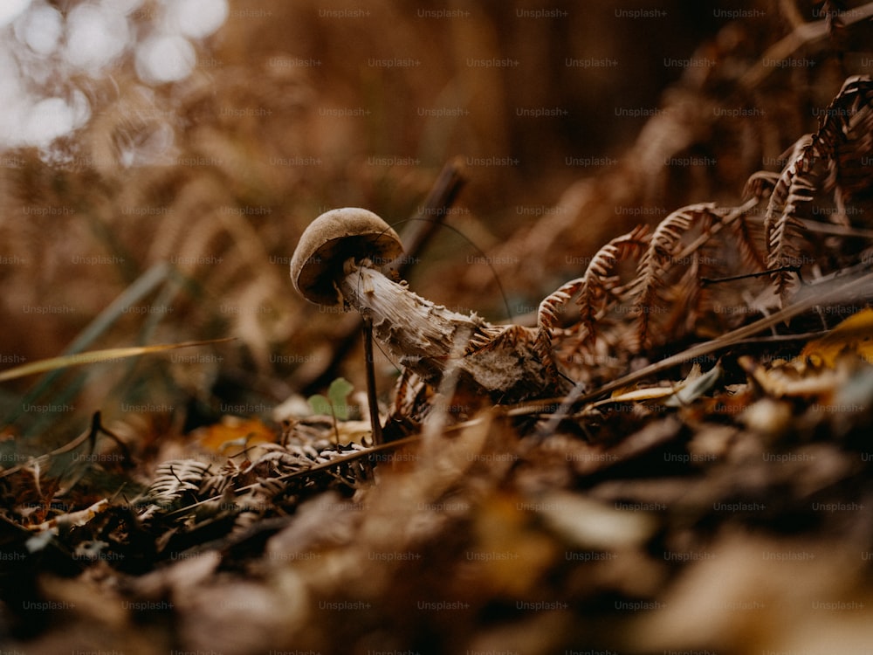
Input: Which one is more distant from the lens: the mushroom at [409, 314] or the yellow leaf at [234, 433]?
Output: The yellow leaf is the farther one.
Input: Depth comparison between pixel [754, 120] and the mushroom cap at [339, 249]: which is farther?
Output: Pixel [754, 120], by depth.
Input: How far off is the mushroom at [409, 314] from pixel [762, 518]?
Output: About 12.6cm.
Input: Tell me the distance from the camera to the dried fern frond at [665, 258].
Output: The dried fern frond at [665, 258] sits about 21.0cm away.
